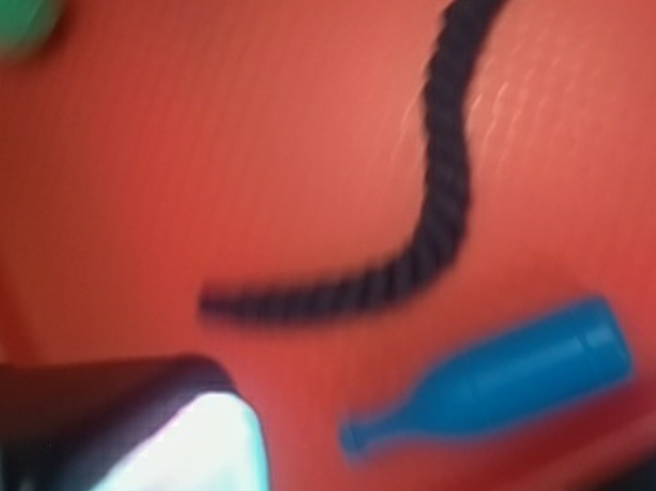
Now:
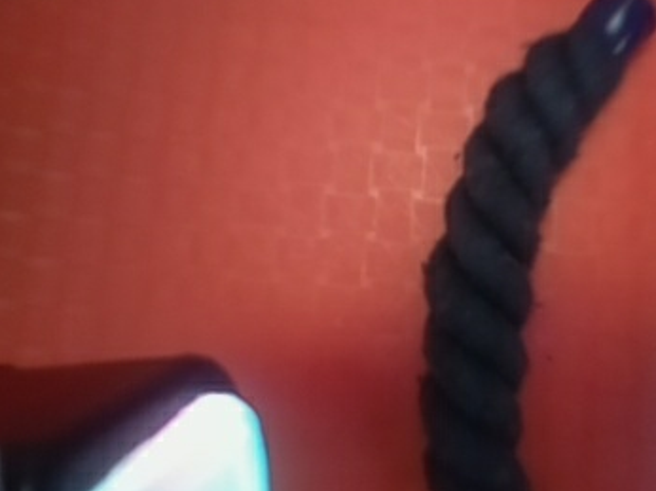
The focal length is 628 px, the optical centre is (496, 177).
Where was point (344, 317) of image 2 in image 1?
[411, 37]
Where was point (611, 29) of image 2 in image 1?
out of view
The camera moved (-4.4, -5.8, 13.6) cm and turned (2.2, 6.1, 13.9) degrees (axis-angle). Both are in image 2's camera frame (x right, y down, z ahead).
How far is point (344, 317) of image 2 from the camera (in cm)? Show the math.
Match in image 1: (411, 37)
Lens distortion: small
Without the rotation = (411, 37) rotated by (-2.2, -6.1, -13.9) degrees = (314, 92)
Disparity in y = 92 − 317 = -225 px
Pixels from centre = 92 − 177 = -85 px
Depth = (focal length × move down − pixels from centre × move ahead) ÷ disparity = (628 × (-5.8) − (-85) × 13.6) ÷ (-225) = (-3642.4 − (-1156)) ÷ (-225) = -2486.4 ÷ (-225) = 11.1 cm
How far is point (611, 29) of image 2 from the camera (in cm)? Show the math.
Match in image 1: out of view, so can't triangulate
Depth ≈ 10.9 cm
